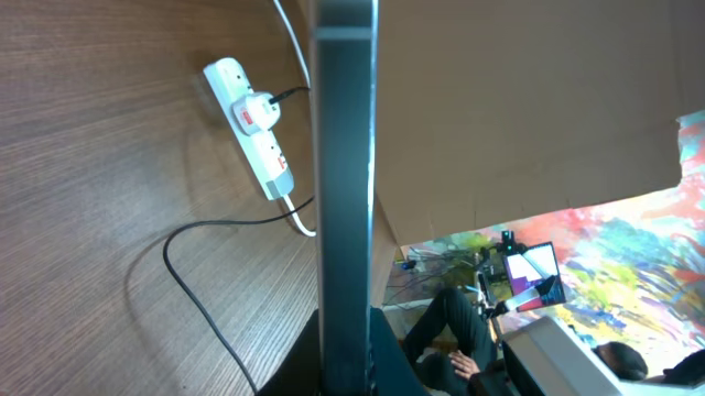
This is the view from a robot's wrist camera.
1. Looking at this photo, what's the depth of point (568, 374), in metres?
approx. 0.127 metres
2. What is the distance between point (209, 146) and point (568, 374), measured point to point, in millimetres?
approx. 430 millimetres
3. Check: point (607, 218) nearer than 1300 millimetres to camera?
no
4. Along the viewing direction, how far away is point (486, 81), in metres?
approx. 0.765 metres
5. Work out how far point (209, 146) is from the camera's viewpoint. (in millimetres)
approx. 447 millimetres
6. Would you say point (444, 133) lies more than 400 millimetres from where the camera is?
yes
